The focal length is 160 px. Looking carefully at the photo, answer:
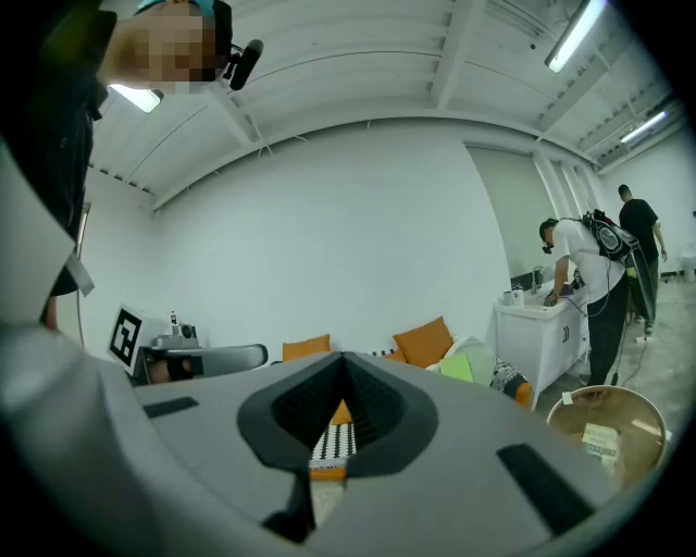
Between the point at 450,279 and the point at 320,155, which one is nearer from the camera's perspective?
the point at 450,279

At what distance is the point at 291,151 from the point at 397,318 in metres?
1.84

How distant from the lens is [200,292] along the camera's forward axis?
1.37 meters

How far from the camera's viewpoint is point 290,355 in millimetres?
1108

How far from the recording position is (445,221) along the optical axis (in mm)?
1212

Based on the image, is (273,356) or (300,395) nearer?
(300,395)

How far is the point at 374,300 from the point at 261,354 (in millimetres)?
1112

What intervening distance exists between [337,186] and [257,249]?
0.89 metres

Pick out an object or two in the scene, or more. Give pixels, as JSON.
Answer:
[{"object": "basket", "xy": [609, 429]}, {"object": "white counter", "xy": [544, 327]}]

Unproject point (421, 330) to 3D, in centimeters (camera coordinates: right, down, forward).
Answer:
(54.9, 41.8, 110.8)

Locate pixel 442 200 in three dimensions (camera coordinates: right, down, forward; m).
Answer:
(0.819, -0.623, 1.226)

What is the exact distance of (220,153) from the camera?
1.24 m

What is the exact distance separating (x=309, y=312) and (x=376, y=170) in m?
1.34

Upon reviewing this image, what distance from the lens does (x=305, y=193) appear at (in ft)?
4.40

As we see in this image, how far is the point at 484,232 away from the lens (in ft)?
3.84

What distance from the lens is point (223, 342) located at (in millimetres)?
1309

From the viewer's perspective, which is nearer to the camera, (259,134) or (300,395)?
(300,395)

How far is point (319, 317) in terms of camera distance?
1248 millimetres
